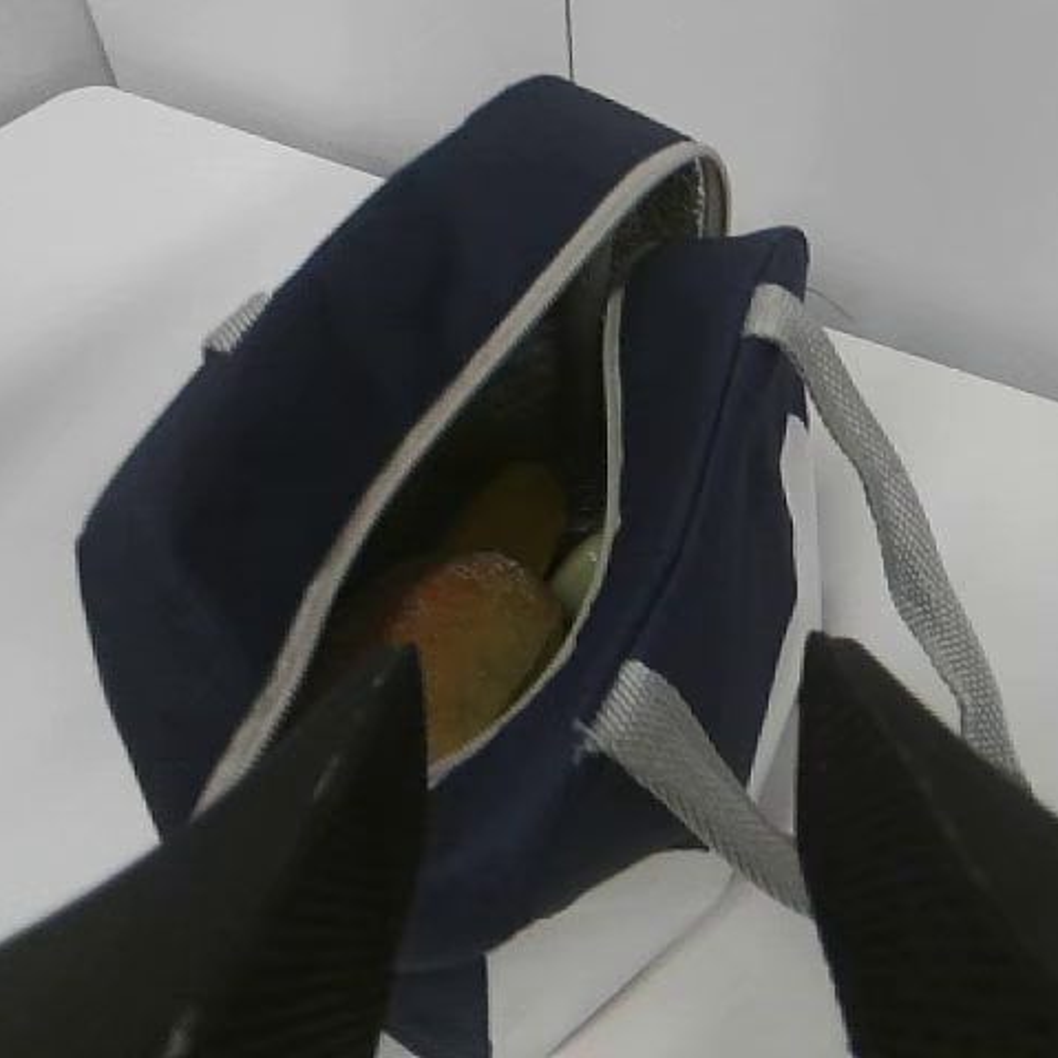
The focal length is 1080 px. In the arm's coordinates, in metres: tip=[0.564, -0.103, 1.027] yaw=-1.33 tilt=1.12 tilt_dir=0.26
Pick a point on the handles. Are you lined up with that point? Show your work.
Handles: at (891, 531)
Where the gripper would land if it went straight down: below the picture
Error right in the picture ≈ 0.073 m
Error up in the picture ≈ 0.111 m
Picture right, in the arm's axes = (cos(yaw), sin(yaw)) = (cos(-1.33), sin(-1.33)) = (0.238, -0.971)
Picture up, in the arm's axes = (-sin(yaw), cos(yaw)) = (0.971, 0.238)
Move = error right * picture right + error up * picture up = 0.073 * (0.238, -0.971) + 0.111 * (0.971, 0.238) = (0.125, -0.044) m
Target = tip + move = (0.564, -0.103) + (0.125, -0.044) = (0.689, -0.147) m
Distance to move = sqrt(0.125^2 + (-0.044)^2) = 0.133 m
Lined up (within 0.02 m)? 0.133 >= 0.02, so no
